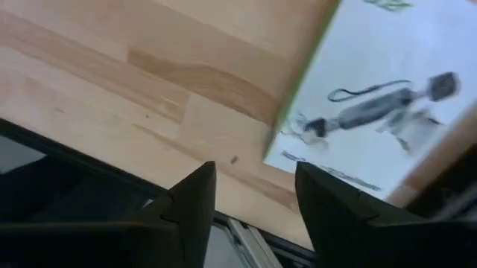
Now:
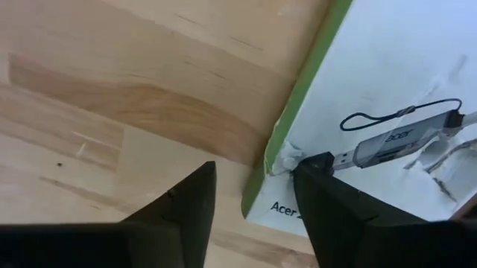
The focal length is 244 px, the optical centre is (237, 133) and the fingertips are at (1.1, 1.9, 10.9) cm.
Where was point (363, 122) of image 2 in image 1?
[344, 95]
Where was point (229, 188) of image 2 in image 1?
[254, 140]
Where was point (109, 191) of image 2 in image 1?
[175, 137]
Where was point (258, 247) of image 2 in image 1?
[274, 190]
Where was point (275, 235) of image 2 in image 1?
[286, 180]
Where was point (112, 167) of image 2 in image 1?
[179, 120]
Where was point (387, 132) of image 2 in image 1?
[362, 104]
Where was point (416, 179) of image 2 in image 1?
[384, 139]
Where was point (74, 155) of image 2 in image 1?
[156, 110]
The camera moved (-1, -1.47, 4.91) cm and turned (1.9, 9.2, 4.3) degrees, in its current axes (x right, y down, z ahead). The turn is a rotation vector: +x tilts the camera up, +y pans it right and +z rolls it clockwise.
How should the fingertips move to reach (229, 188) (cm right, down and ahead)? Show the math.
In image 1: (254, 140)
Lens distortion: small
Without the rotation = (254, 140) rotated by (-1.9, -9.2, -4.3) degrees = (216, 148)
Disparity in y = 148 - 188 = -40 px
Pixels from centre = 148 - 133 = 15 px
Depth = (focal length × move down - pixels from centre × move ahead) / disparity = (244 × (-1.47) - 15 × 4.91) / (-40) = (-358.68 - 73.65) / (-40) = -432.33 / (-40) = 10.8 cm
Right of the camera = (x - centre x) × depth / focal length = (229 - 237) × 10.8 / 244 = -0.4 cm
Down from the camera = (y - centre y) × depth / focal length = (188 - 133) × 10.8 / 244 = 2.4 cm
From the fingertips = (right, down, depth) - fingertips = (-0.4, 2.4, 10.8) - (1.1, 1.9, 10.9) = (-1.5, 0.5, -0.1) cm
Between the fingers? yes
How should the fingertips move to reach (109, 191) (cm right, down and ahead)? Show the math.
In image 1: (175, 137)
Lens distortion: small
Without the rotation = (175, 137) rotated by (-1.9, -9.2, -4.3) degrees = (132, 152)
Disparity in y = 152 - 191 = -39 px
Pixels from centre = 152 - 133 = 19 px
Depth = (focal length × move down - pixels from centre × move ahead) / disparity = (244 × (-1.47) - 19 × 4.91) / (-39) = (-358.68 - 93.29) / (-39) = -451.97 / (-39) = 11.6 cm
Right of the camera = (x - centre x) × depth / focal length = (109 - 237) × 11.6 / 244 = -6.1 cm
Down from the camera = (y - centre y) × depth / focal length = (191 - 133) × 11.6 / 244 = 2.8 cm
From the fingertips = (right, down, depth) - fingertips = (-6.1, 2.8, 11.6) - (1.1, 1.9, 10.9) = (-7.2, 0.9, 0.7) cm
Between the fingers? no
